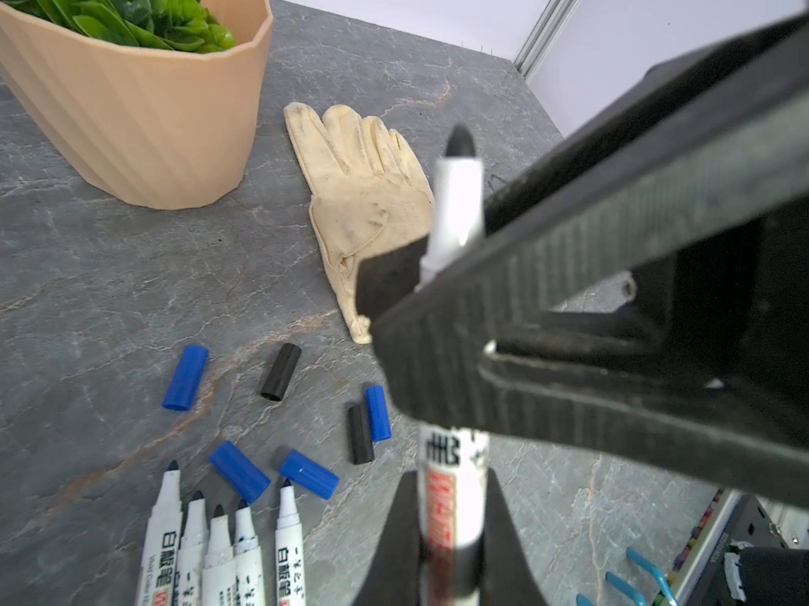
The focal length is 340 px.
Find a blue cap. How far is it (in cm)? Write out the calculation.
Location: (229, 461)
Edge pixels: (217, 449), (261, 493)
Span in pixels = sqrt((261 - 217)^2 + (493 - 449)^2) = 62 px
Physical span ≈ 3.4 cm
Distance = focal length * physical span / span in pixels = 340 * 3.4 / 62 = 18.6 cm
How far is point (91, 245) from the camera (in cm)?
21.7
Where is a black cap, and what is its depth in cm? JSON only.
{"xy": [277, 384], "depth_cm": 21.6}
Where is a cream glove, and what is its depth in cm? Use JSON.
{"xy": [371, 207], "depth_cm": 32.2}
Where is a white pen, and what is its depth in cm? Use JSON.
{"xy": [155, 579], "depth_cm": 15.8}
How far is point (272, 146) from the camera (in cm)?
31.5
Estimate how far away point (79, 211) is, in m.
0.223
